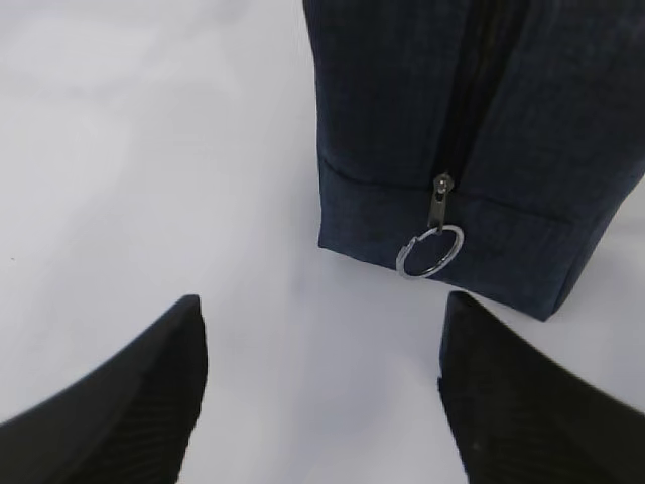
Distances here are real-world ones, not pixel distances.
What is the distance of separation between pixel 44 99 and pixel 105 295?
0.631 feet

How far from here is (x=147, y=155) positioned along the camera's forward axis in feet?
1.128

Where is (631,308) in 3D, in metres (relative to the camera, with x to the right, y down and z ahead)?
(0.150, 0.041, 0.243)

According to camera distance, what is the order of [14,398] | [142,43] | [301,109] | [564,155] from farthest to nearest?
[142,43], [301,109], [14,398], [564,155]

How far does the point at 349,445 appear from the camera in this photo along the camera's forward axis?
236 mm

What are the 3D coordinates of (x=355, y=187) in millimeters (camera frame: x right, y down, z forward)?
(12, -14, 193)

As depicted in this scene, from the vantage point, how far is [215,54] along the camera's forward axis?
380mm

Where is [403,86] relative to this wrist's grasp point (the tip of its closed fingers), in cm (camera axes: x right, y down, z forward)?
(2.5, -6.8, 3.1)

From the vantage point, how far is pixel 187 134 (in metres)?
0.347

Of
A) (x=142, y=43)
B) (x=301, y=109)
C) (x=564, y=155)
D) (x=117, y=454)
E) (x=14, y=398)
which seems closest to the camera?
(x=117, y=454)

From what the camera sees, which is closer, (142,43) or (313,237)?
(313,237)

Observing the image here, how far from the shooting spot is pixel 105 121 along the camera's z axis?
1.207 feet

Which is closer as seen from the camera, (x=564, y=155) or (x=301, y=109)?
(x=564, y=155)

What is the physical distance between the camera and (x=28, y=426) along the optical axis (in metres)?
0.068

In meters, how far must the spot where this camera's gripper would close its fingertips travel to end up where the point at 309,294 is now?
0.155

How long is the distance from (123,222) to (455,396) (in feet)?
0.881

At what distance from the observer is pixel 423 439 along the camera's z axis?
0.761 ft

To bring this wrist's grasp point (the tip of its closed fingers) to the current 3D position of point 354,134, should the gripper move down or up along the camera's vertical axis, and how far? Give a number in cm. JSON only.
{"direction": "up", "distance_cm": 5.6}

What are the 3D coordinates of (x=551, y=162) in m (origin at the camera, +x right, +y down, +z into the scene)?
(0.071, -0.019, 0.156)

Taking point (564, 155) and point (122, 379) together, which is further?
point (564, 155)

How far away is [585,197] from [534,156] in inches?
0.95

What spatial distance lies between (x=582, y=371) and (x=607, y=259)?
0.061 m

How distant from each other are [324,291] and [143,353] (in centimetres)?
18.9

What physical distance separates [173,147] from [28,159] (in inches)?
4.49

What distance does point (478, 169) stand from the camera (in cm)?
17.1

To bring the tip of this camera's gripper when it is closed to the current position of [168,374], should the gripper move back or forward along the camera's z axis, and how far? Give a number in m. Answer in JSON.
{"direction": "back", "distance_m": 0.028}

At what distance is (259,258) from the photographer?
0.292m
